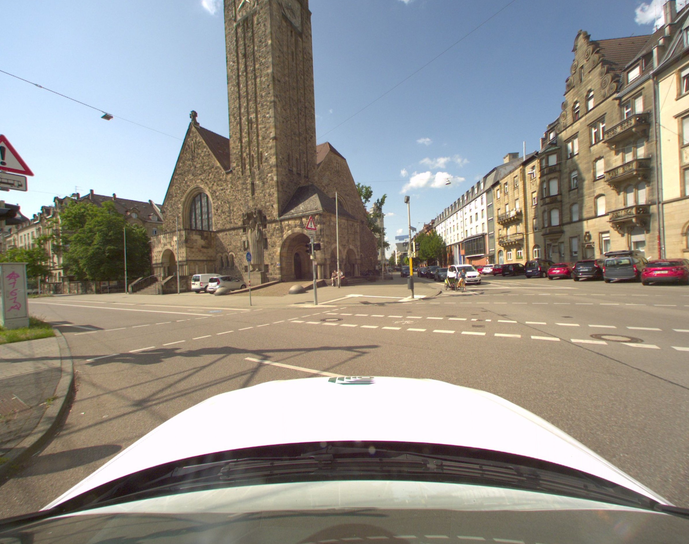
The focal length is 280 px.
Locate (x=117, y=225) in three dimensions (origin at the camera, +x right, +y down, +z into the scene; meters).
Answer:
(-29.76, -6.03, 37.14)

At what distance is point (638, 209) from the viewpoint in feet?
73.2

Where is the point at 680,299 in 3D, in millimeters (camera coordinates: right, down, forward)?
(12709, 1021, 10503)

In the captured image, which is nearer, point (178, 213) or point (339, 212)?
point (339, 212)

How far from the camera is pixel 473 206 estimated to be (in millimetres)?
63139

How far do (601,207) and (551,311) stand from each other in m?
27.2

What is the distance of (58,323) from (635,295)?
23758mm

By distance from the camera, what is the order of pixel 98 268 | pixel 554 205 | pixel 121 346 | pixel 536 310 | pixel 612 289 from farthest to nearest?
1. pixel 98 268
2. pixel 554 205
3. pixel 612 289
4. pixel 536 310
5. pixel 121 346

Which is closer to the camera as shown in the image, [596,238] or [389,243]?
[596,238]

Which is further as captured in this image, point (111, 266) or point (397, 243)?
point (111, 266)

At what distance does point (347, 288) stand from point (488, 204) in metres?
45.7

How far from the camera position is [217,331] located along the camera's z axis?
7.97 meters

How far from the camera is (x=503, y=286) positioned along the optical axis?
1962 centimetres

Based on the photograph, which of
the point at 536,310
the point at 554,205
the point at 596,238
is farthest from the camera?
the point at 554,205

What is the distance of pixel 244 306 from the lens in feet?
48.8

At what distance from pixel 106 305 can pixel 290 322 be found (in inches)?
675

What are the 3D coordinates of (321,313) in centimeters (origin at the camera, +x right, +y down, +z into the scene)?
(-91, 161, 1117)

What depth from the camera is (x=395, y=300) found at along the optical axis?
15033 millimetres

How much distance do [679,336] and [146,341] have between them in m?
11.5

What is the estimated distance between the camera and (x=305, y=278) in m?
31.4

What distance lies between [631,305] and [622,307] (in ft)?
2.19

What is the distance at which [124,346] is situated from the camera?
21.1ft

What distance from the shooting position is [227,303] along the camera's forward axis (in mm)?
16606
